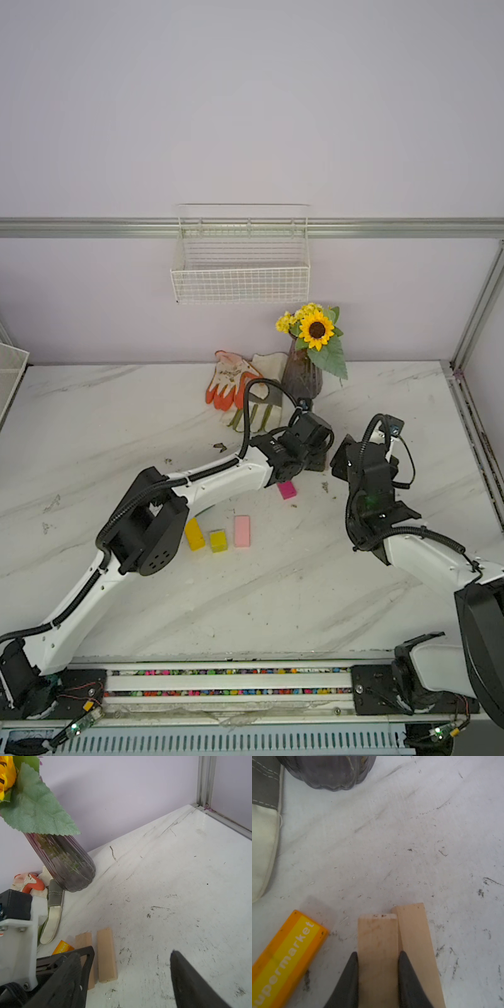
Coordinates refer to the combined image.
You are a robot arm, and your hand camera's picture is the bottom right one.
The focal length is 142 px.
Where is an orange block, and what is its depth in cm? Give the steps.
Location: (279, 961)
Edge pixels: (261, 954), (299, 982)
Size in pixels = √((299 - 261)² + (982 - 954)²) = 47 px
Physical size ≈ 2.9 cm
Distance = focal length × physical size / size in pixels = 142 × 2.9 / 47 = 8.8 cm
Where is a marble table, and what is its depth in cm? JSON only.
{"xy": [465, 865], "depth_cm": 15.5}
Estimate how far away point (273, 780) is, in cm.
13.1
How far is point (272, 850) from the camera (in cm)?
11.7
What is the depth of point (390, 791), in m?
0.165
